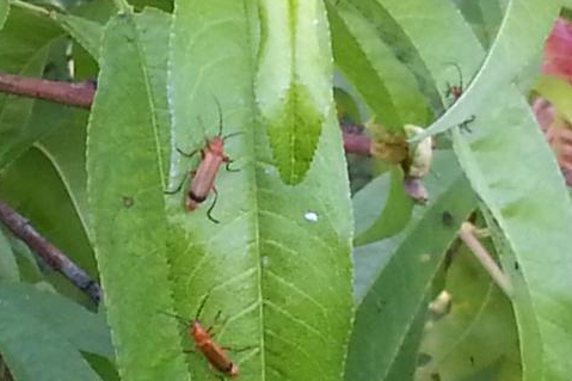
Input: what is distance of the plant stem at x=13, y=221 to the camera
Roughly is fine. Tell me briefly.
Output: It's 527 mm away.
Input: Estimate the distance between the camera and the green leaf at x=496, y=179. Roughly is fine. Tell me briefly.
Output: Maybe 390 mm.
